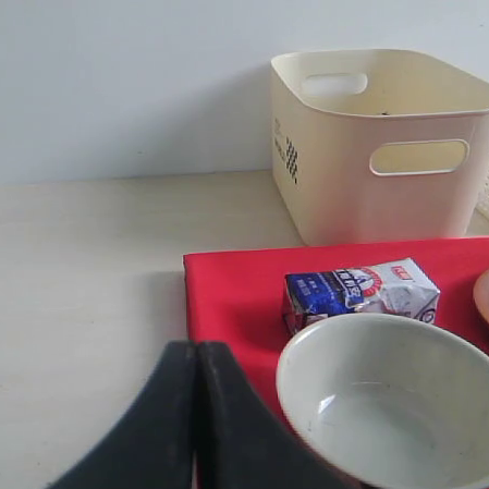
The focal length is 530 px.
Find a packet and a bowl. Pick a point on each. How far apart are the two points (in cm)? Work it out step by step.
Packet: at (362, 292), depth ≈ 35.2 cm
Bowl: at (400, 404), depth ≈ 32.6 cm
Gap across the image ≈ 6.6 cm
Depth gap = 35.2 - 32.6 = 2.6 cm
Total distance = √(gap across the image² + depth gap²) = √(6.6² + 2.6²) = 7.1 cm
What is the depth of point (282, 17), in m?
0.593
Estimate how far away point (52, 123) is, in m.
0.638
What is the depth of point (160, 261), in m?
0.506
